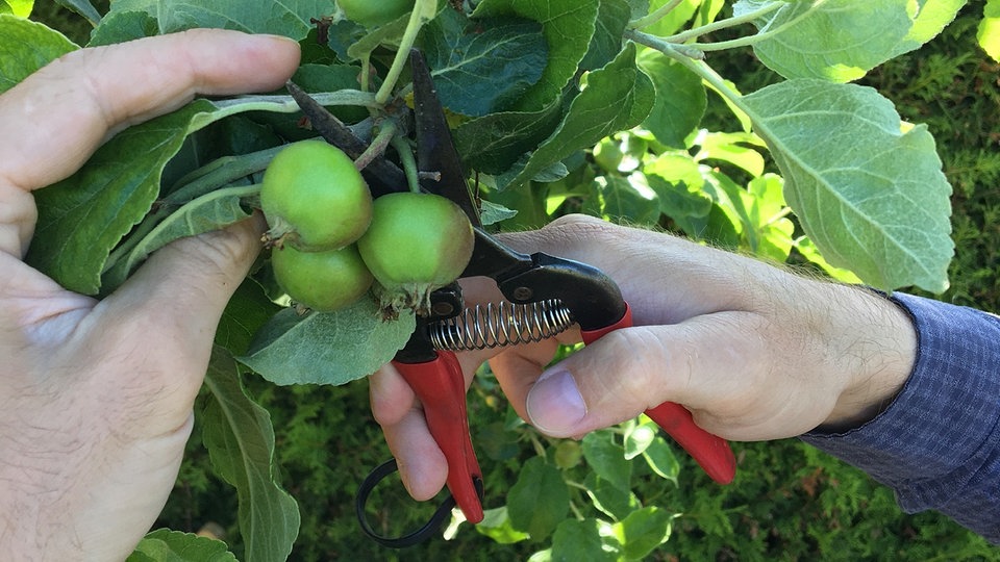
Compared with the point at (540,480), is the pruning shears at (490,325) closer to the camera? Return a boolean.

True

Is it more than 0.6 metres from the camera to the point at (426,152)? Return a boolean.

False

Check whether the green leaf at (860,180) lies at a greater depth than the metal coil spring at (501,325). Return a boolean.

False

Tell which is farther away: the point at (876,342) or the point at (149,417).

The point at (876,342).

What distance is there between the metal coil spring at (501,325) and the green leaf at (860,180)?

0.134 metres.

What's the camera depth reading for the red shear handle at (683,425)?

0.499 metres.

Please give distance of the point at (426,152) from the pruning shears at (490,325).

0.096 metres.

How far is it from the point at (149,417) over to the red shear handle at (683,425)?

0.213 metres.

